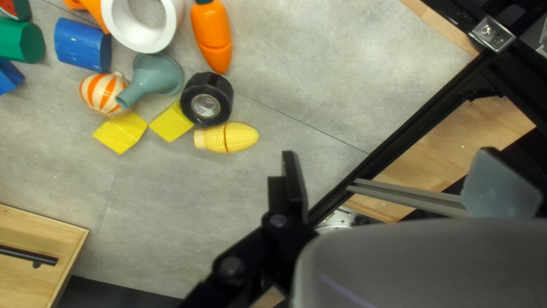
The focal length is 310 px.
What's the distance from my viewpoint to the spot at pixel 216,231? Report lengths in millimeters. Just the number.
557
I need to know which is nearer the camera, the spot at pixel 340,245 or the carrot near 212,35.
spot at pixel 340,245
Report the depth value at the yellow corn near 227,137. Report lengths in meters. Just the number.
0.362
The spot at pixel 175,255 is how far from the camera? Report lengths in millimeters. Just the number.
619
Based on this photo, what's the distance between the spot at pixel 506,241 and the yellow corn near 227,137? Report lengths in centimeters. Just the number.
31.0
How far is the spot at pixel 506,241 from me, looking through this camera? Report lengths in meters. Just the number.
0.076
